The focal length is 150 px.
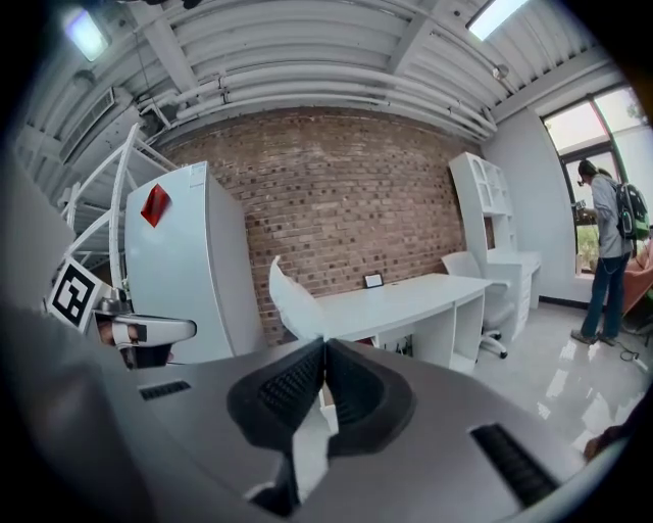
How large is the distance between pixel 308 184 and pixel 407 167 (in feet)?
3.307

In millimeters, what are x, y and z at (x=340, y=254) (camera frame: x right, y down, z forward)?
(92, -71, 1199)

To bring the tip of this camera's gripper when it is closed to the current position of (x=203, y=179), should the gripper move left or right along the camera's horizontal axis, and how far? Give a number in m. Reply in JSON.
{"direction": "left", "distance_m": 0.494}

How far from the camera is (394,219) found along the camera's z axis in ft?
4.167

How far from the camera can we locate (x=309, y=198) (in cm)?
114.7

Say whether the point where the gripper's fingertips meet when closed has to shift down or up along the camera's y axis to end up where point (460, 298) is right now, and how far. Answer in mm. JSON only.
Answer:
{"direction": "down", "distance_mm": 138}

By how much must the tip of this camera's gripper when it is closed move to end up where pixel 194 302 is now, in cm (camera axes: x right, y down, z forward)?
(-50.9, 9.7, 36.8)

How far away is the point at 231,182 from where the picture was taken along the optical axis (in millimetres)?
1045

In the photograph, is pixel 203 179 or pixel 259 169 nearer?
pixel 203 179

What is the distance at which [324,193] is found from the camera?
1165 mm

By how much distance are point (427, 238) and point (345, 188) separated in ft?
2.980

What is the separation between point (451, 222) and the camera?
4.580ft

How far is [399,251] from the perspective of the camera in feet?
4.219

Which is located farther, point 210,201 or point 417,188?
point 417,188

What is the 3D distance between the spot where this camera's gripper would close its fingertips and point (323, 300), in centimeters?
99.4

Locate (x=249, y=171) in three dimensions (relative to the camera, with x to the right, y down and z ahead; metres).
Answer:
(-0.642, -0.755, 1.065)

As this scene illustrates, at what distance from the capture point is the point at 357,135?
119.9cm

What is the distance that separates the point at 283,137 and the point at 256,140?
0.234 meters

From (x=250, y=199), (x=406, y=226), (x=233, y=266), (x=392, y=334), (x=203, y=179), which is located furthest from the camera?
(x=406, y=226)

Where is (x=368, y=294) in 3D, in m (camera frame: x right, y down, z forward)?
(0.282, 0.215, 1.051)

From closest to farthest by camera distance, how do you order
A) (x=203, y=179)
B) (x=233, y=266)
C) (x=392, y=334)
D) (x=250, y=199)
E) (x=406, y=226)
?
1. (x=203, y=179)
2. (x=233, y=266)
3. (x=250, y=199)
4. (x=392, y=334)
5. (x=406, y=226)

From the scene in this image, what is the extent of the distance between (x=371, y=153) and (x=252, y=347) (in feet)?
5.813

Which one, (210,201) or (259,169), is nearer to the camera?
(210,201)

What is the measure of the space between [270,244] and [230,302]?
0.588m

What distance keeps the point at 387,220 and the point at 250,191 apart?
115.0cm

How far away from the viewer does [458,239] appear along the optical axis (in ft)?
4.665

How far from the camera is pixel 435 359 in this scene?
0.904 meters
